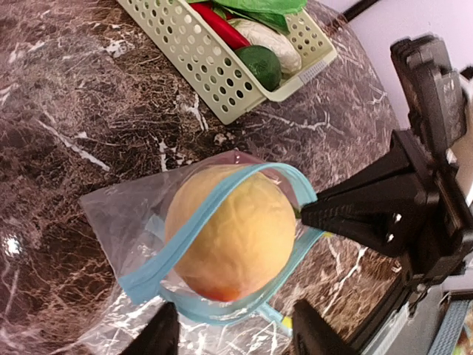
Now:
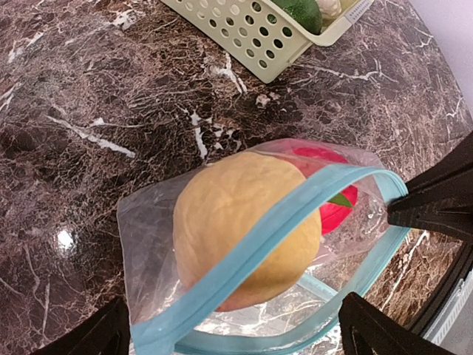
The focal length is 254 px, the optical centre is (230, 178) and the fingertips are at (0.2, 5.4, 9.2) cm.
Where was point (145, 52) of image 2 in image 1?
[129, 82]
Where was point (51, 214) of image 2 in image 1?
[29, 207]
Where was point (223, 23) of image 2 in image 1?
[198, 69]
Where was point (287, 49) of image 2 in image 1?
[246, 99]
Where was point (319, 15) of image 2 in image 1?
[278, 73]
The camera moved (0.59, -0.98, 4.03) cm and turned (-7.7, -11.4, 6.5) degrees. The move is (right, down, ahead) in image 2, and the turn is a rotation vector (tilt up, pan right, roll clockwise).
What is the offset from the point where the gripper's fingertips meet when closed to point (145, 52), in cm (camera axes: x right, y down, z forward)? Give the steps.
Match in image 1: (129, 82)
Lens distortion: too large to triangulate
Depth by eye ~ 19.9 cm
Right of the camera ~ -7.5 cm
Down from the camera ~ -11.2 cm
Offset = (right, down, depth) - fingertips = (-7.5, -11.2, 19.9) - (0.2, 5.4, 9.2) = (-7.7, -16.6, 10.7) cm
Would the fingertips close on that exact spot? no
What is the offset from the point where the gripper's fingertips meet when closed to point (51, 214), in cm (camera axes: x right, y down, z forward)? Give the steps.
Match in image 1: (29, 207)
Lens distortion: too large to triangulate
Depth by eye ~ 15.6 cm
Right of the camera ~ -13.3 cm
Down from the camera ~ 2.7 cm
Offset = (right, down, depth) - fingertips = (-13.3, 2.7, 15.6) - (0.2, 5.4, 9.2) = (-13.5, -2.7, 6.4) cm
Would the fingertips close on that exact spot? no
